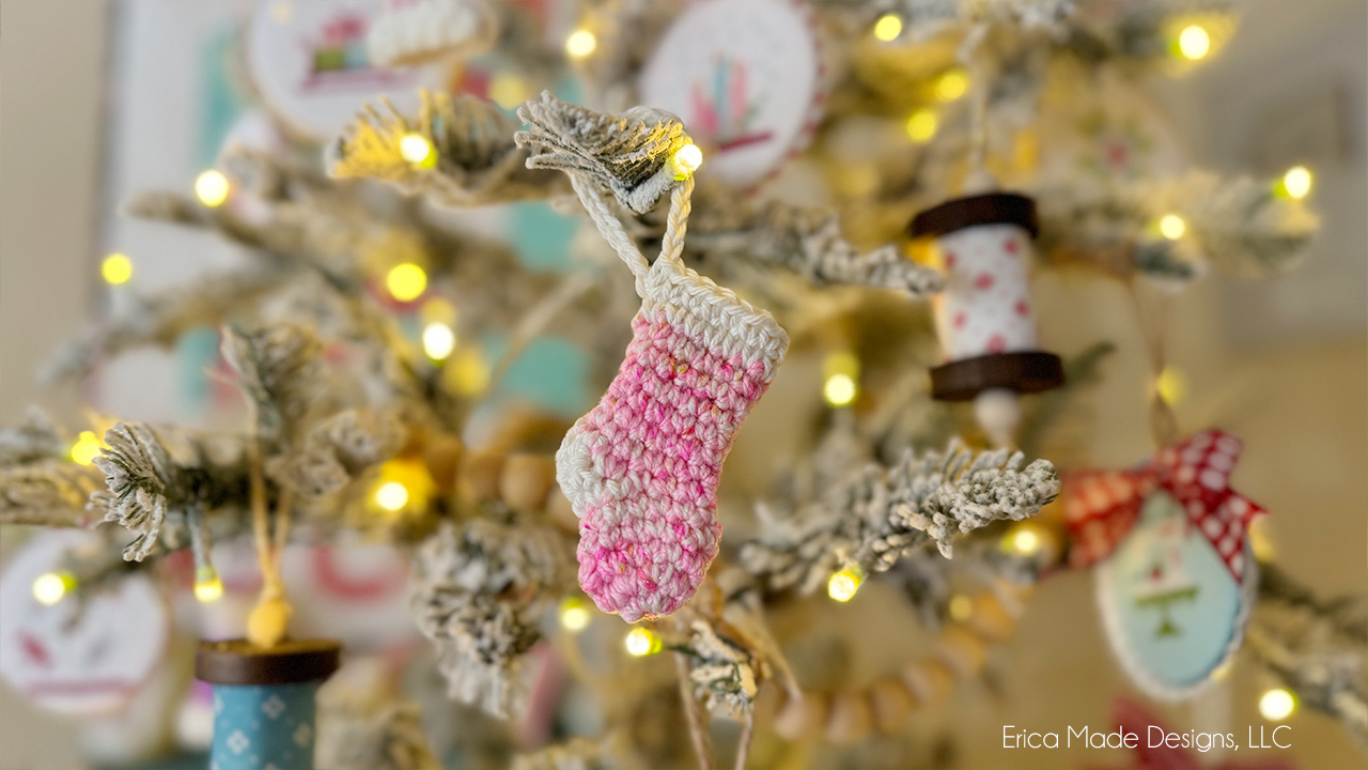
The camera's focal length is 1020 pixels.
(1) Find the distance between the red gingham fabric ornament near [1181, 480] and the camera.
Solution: It's 31.1 cm away.
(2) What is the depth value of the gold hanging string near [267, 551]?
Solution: Roughly 28.5 cm from the viewpoint.
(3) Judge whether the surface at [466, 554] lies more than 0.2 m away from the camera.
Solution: Yes
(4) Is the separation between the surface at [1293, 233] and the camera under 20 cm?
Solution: No
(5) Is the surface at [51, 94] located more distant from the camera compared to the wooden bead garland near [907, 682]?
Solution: Yes
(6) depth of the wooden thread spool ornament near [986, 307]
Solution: Around 28.5 cm.
